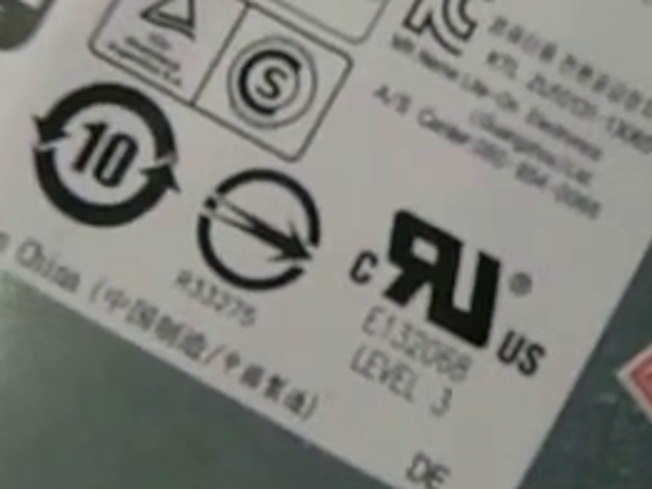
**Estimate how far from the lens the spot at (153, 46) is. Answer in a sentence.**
Seen from the camera, the spot at (153, 46) lies at a depth of 4.9 centimeters.

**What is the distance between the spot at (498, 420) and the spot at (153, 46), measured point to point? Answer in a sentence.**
The distance of the spot at (498, 420) from the spot at (153, 46) is about 2.5 centimeters.

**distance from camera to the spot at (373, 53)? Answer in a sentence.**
The spot at (373, 53) has a depth from the camera of 4.8 centimeters.

